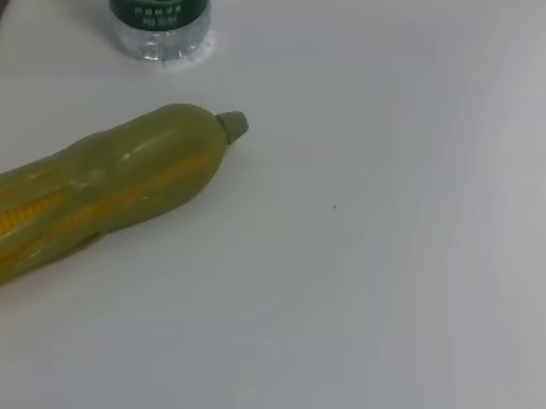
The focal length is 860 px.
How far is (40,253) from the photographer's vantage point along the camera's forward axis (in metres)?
0.412

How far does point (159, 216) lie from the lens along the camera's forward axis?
0.448 meters

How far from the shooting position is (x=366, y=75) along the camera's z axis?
0.515 meters

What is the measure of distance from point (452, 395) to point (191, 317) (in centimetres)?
12.6

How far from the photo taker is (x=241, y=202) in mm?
454

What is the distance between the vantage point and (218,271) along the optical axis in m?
0.428

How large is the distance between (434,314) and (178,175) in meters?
0.142

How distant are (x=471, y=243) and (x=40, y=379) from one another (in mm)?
220

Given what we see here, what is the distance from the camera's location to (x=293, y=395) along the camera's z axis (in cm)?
38.8

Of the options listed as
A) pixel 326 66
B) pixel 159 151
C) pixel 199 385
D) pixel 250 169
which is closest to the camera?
pixel 199 385

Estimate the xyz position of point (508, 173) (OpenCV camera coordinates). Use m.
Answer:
(0.126, -0.016, 0.471)

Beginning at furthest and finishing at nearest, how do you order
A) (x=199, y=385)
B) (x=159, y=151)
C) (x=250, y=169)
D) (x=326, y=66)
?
(x=326, y=66) → (x=250, y=169) → (x=159, y=151) → (x=199, y=385)

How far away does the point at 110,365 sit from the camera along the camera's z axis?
1.295 ft

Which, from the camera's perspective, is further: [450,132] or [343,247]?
[450,132]

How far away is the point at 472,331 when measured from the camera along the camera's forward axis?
1.346 feet

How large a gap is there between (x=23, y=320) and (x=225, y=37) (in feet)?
0.718

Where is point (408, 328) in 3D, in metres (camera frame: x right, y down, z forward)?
(0.064, 0.059, 0.411)

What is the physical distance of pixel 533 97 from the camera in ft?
1.661

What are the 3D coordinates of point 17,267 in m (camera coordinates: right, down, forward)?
(-0.122, 0.030, 0.411)

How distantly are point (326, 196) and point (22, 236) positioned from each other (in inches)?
6.18

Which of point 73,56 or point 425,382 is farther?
point 73,56

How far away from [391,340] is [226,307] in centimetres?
8.0
